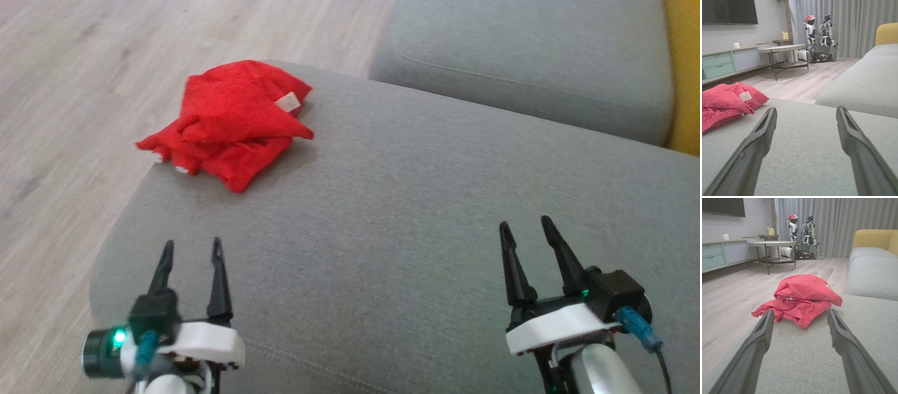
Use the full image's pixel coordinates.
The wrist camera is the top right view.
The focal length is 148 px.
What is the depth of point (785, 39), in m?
3.085
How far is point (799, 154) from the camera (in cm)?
27.9
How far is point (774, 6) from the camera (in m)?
3.153
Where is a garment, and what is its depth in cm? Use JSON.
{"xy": [723, 104], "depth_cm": 40.6}
